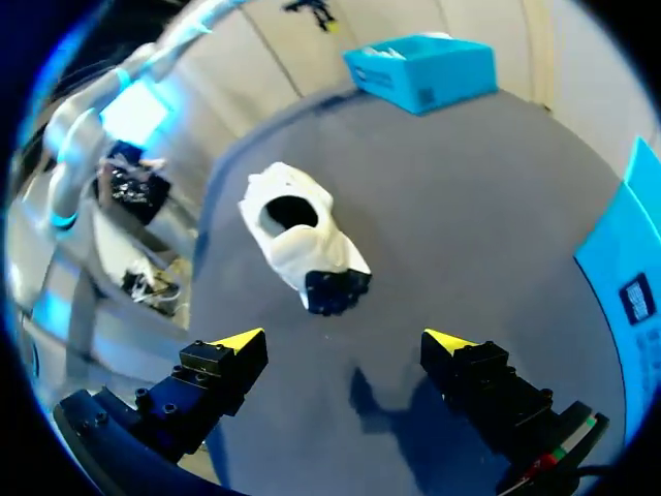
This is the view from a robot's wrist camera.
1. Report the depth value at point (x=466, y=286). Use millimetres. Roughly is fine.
216
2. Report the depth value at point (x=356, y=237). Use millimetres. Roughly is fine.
302
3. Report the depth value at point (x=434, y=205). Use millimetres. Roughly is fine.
279
